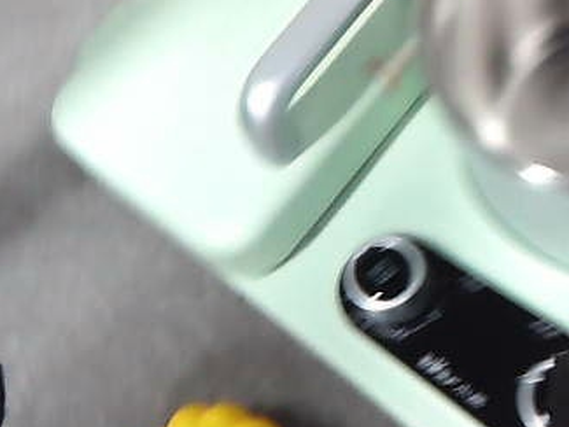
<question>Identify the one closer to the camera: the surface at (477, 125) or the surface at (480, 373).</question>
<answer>surface at (477, 125)</answer>
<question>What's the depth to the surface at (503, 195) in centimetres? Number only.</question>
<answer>30.0</answer>
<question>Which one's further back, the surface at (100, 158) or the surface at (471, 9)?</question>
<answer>surface at (100, 158)</answer>
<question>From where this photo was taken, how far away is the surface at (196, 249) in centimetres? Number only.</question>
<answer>36.5</answer>
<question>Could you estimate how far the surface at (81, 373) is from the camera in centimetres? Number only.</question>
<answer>44.6</answer>
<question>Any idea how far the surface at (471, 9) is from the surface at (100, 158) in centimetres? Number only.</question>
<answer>19.6</answer>
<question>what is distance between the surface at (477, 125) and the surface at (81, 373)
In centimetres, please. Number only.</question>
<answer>28.0</answer>
